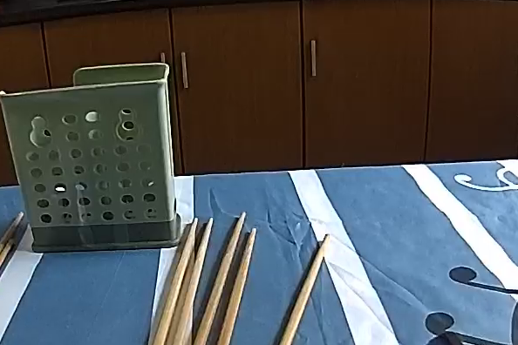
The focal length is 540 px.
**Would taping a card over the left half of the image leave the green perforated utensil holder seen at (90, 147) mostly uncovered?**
no

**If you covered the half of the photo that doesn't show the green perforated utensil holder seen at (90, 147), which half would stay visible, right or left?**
left

